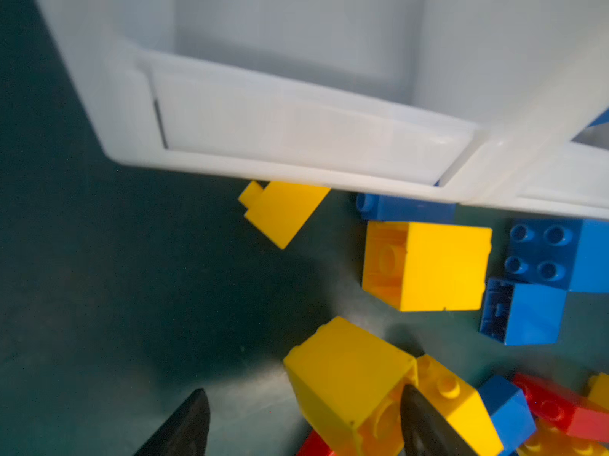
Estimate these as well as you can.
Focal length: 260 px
Suppose someone at the camera is told the blue lego near 573,255 is rightward of the blue brick near 380,207. Were they told the truth?
(A) yes
(B) no
Answer: (A)
To keep a tool well away from the blue lego near 573,255, on which side of the blue brick near 380,207 should it wait, right or left in the image?
(A) right
(B) left
Answer: (B)
